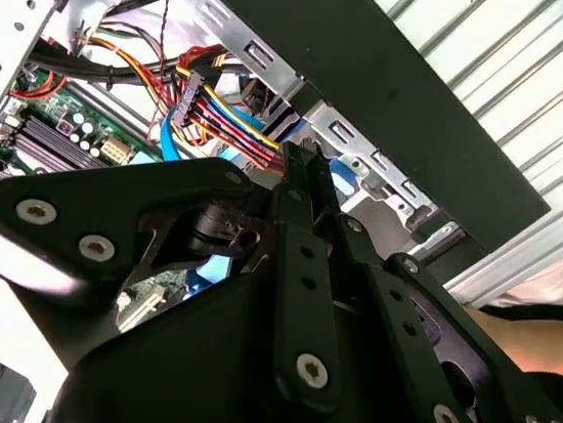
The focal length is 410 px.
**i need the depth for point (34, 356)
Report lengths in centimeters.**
6.8 centimeters

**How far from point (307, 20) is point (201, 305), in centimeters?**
11.0 centimeters

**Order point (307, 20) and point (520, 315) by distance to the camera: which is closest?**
Point (307, 20)

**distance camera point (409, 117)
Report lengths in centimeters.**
16.5 centimeters

